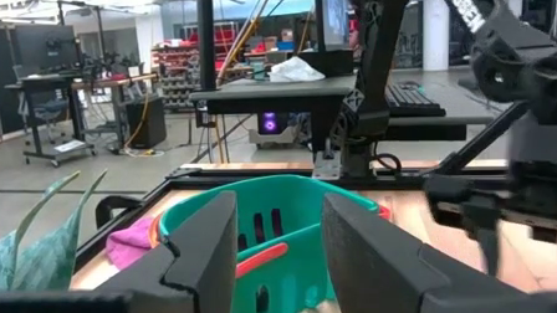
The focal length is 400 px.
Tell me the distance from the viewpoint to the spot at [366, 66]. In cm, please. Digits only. 65.4
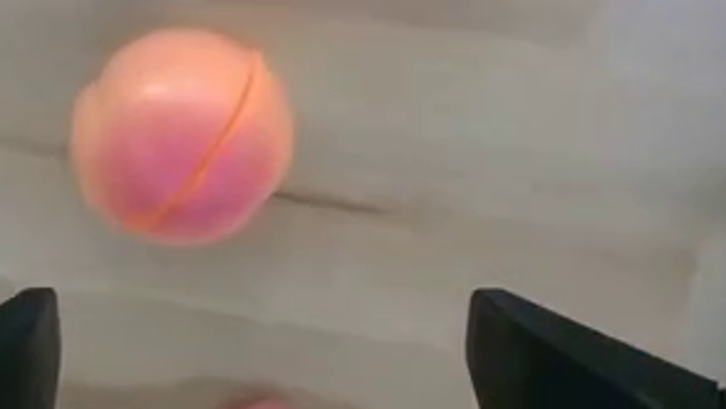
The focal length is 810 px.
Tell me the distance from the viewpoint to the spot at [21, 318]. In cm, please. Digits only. 8.7
